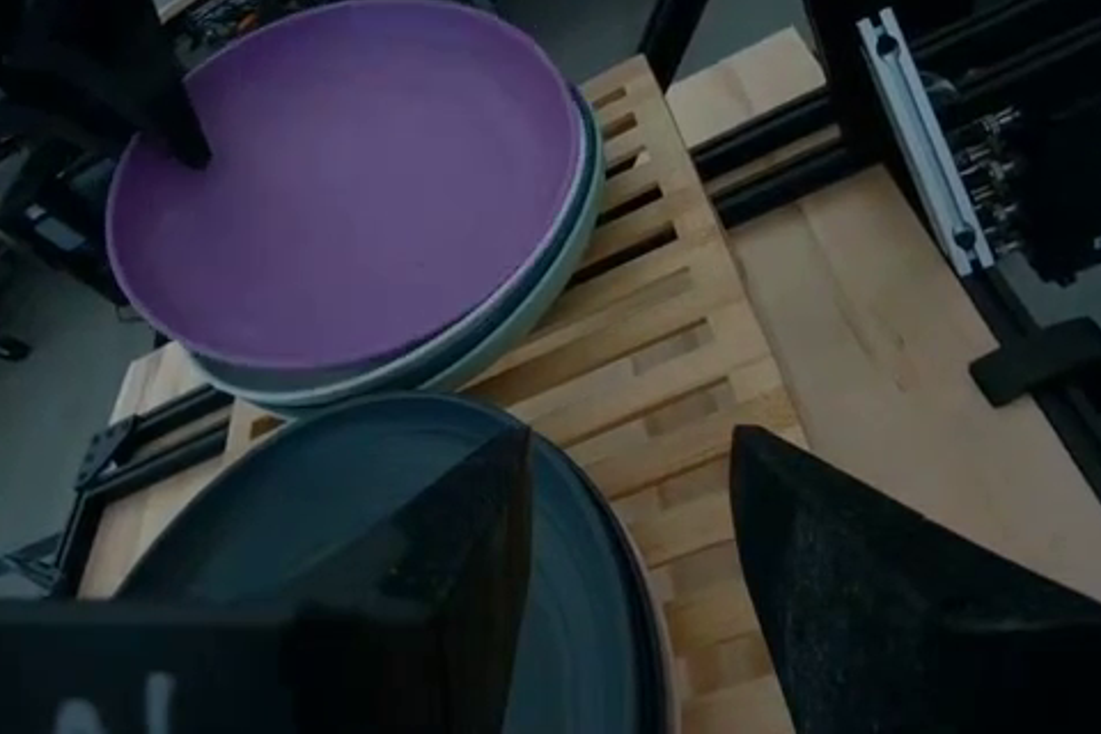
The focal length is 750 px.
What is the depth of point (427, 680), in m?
0.051
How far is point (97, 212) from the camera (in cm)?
266.4
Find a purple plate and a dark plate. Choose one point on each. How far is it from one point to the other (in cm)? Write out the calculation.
Purple plate: pixel (303, 258), depth ≈ 31.3 cm
Dark plate: pixel (345, 466), depth ≈ 24.4 cm
Offset in the image plane ≈ 8.5 cm
Depth offset = 31.3 - 24.4 = 6.9 cm
Distance = √(offset in the image plane² + depth offset²) = √(8.5² + 6.9²) = 10.9 cm
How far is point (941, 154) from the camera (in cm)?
40.3
